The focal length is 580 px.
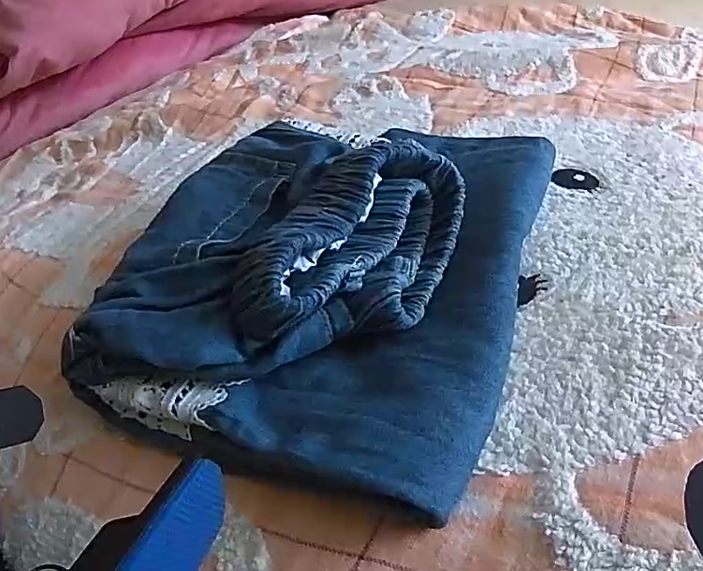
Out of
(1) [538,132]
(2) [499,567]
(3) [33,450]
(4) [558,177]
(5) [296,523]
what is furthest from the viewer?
(1) [538,132]

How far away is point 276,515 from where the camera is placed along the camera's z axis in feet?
0.658

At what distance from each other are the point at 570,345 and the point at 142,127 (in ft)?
1.454

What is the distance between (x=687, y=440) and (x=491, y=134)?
25.7cm

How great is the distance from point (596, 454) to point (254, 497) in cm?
12.8

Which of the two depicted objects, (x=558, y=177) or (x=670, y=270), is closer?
(x=670, y=270)

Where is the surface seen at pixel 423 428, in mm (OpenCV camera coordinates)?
(23, 47, 184)

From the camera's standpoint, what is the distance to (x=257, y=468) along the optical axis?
0.678 ft

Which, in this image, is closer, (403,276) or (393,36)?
(403,276)

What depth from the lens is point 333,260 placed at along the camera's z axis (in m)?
0.219

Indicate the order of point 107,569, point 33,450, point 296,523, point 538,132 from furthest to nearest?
point 538,132 > point 33,450 > point 296,523 > point 107,569

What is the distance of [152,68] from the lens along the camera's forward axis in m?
0.726

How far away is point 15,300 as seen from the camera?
349 millimetres

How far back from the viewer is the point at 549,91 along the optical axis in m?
0.424

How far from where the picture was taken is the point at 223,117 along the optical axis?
484 millimetres

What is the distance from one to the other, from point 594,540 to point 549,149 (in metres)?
0.223

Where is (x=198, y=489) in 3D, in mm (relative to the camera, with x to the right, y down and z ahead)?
(-30, 38, 103)

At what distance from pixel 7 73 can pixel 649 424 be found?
67.9 centimetres

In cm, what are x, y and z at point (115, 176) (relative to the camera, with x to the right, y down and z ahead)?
(-20.5, -9.2, 45.9)

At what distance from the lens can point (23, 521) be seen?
243 mm

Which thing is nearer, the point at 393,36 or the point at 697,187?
the point at 697,187

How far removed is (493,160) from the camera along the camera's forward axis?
29.7 centimetres

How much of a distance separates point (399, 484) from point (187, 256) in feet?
0.425
